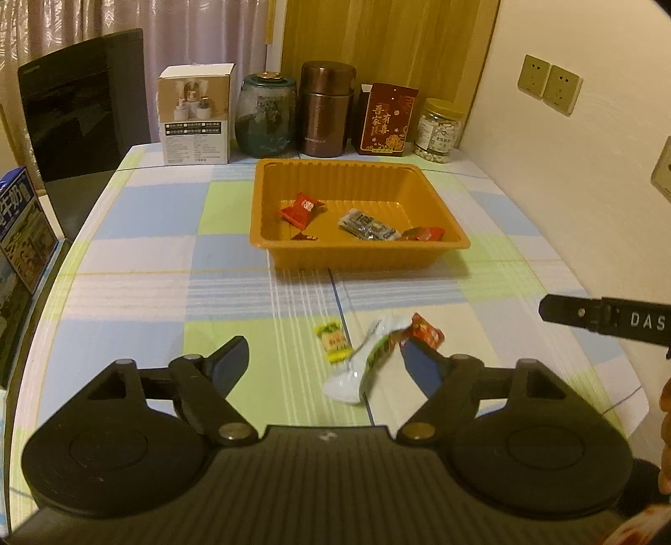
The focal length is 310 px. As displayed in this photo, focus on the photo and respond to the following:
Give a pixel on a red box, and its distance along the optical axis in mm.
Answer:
(386, 119), 603 mm

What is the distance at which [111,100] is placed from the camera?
55.2 cm

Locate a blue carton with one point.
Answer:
(21,226)

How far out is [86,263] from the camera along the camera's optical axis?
0.341 metres

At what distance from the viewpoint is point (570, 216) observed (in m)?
0.468

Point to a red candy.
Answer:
(301, 208)

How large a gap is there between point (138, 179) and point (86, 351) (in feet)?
1.184

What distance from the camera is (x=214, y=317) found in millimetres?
326

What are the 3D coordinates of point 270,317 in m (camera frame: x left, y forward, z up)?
(0.063, 0.339, -0.058)

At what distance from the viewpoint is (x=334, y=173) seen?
0.490m

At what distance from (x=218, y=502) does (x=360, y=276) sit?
0.367 m

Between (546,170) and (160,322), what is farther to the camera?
(546,170)

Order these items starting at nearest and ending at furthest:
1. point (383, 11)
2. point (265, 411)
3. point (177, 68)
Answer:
point (265, 411)
point (177, 68)
point (383, 11)

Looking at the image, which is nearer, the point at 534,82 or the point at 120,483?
the point at 120,483

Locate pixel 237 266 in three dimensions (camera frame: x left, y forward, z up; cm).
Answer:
(11.3, 38.4, -0.2)

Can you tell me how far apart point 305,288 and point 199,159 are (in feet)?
1.189

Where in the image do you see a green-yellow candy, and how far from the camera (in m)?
(334, 342), 0.315 m

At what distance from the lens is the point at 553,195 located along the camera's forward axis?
1.652 feet

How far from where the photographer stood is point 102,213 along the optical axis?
1.375 feet

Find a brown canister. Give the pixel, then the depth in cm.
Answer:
(325, 109), 56.0 cm

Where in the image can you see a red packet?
[425,234]

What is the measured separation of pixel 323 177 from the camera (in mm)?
491

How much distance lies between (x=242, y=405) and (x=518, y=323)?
0.361 metres
